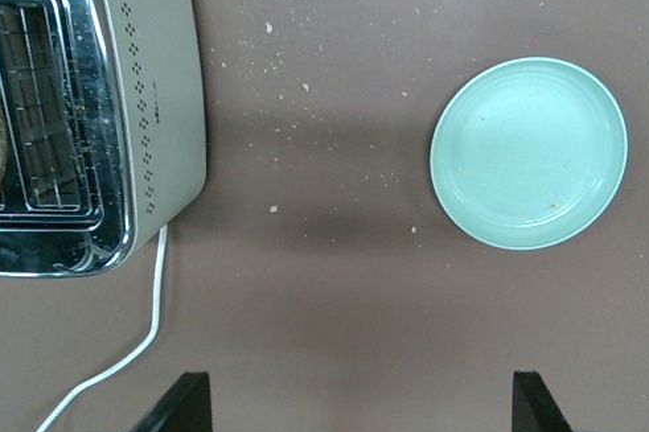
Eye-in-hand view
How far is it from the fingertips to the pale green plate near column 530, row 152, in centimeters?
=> 41.0 centimeters
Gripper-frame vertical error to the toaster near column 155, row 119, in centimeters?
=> Up: 9.5 centimeters
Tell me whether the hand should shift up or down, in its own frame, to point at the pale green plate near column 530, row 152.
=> Up
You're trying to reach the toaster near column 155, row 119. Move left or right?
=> Left
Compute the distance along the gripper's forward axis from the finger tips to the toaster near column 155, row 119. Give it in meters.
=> 0.234 meters
